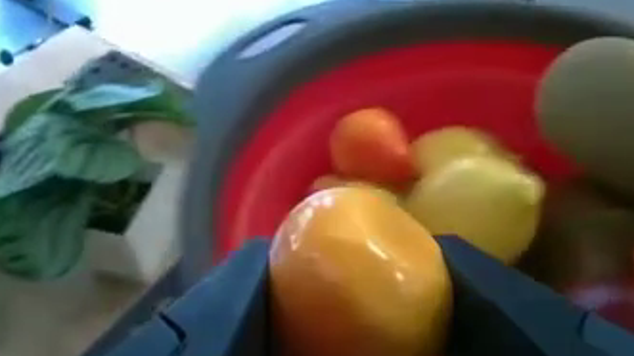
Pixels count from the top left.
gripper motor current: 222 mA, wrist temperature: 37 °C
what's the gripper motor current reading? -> 222 mA
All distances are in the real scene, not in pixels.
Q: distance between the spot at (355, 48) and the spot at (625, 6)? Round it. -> approx. 209 centimeters
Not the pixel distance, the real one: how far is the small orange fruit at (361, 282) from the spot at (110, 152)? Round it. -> approx. 30 centimeters
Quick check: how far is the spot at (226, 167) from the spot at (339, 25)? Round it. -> approx. 8 centimeters
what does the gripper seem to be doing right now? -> it seems to be picking up or placing a round orange fruit at the bowl.
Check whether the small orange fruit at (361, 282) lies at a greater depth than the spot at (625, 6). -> no
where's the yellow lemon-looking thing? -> in the red and grey bowl
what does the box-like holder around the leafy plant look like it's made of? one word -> unclear
